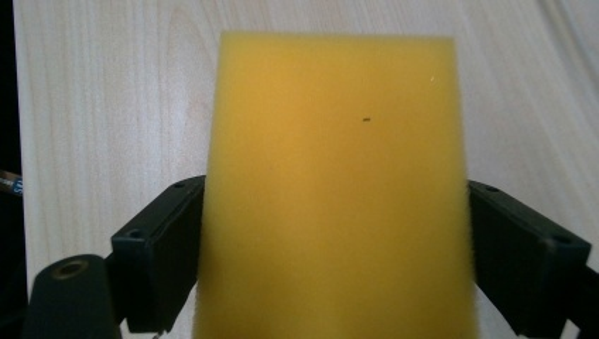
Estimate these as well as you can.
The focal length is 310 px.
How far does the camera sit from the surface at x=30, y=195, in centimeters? 12 centimeters
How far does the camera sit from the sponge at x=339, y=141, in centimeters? 7 centimeters
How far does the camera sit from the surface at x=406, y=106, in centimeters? 7 centimeters
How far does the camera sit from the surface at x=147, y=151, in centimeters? 12 centimeters
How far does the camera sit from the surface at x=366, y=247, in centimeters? 7 centimeters
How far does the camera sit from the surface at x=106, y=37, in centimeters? 13 centimeters
